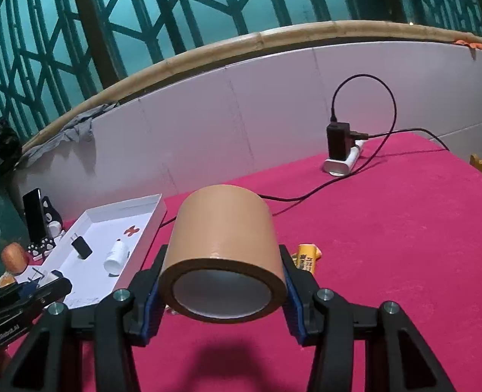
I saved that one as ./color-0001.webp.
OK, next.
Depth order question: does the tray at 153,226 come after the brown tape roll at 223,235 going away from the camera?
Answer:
yes
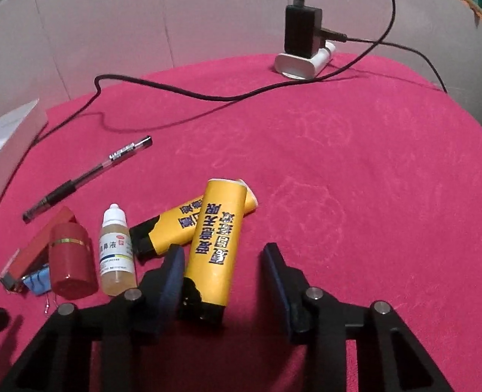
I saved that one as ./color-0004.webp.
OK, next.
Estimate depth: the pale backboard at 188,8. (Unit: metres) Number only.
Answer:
0.251
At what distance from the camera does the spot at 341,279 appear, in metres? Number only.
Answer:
0.117
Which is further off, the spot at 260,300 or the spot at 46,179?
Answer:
spot at 46,179
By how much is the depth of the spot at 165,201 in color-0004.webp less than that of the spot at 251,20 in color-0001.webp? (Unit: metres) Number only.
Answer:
0.395
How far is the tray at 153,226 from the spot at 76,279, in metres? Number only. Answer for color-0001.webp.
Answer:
0.199
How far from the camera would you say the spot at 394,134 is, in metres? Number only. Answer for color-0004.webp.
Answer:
0.193
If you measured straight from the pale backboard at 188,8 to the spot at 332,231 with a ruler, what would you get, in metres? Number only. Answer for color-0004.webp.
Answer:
0.340
